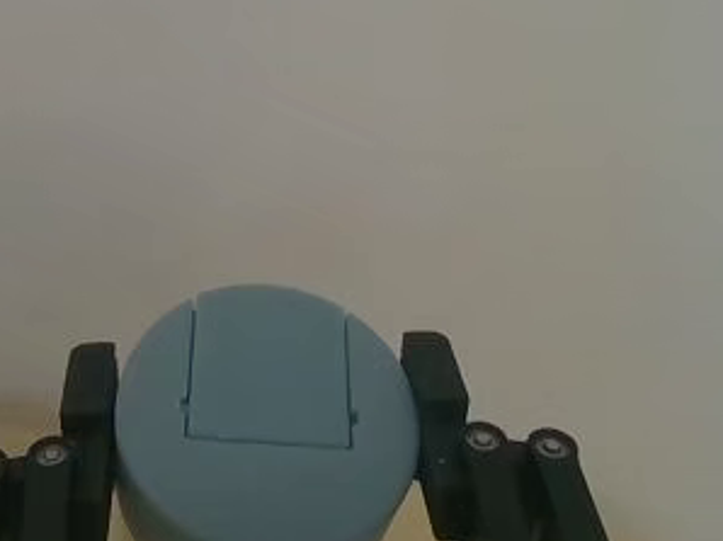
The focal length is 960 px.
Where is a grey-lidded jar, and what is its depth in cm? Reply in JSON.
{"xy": [268, 425], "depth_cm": 14.9}
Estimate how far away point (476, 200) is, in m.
0.21
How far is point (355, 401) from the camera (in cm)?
15.3
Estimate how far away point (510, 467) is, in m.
0.15
